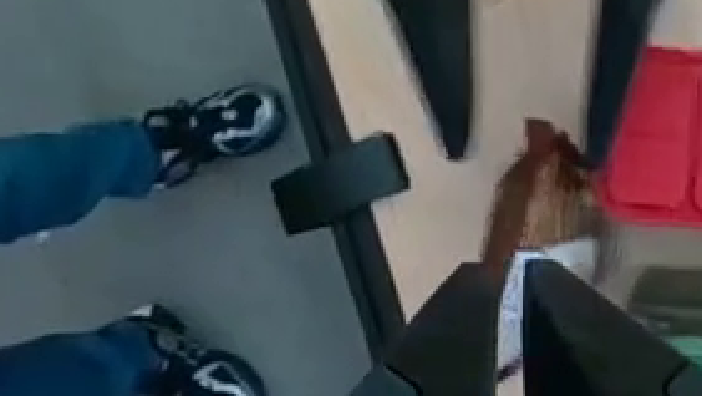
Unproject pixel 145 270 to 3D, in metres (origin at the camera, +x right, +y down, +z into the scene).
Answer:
(-0.343, 0.120, 1.413)

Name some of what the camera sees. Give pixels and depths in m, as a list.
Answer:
- sachet (536,188): 0.199 m

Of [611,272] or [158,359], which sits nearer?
[611,272]

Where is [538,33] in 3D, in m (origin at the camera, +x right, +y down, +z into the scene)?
(0.071, -0.062, 0.297)

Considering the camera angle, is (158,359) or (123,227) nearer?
(158,359)

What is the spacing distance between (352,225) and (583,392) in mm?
262

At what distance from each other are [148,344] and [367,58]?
3.548ft

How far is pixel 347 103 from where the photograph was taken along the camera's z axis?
333mm

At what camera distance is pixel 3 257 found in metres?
1.550

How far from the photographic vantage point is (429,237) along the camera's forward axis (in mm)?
322

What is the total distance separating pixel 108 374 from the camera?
1237 millimetres

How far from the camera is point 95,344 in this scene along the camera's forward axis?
125.4 centimetres

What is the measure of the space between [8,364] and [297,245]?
1.401ft

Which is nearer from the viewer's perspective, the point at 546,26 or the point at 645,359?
the point at 645,359

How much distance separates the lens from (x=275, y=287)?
130.4cm

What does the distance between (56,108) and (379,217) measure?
4.136 feet

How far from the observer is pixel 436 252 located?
322mm

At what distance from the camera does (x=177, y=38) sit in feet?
4.419
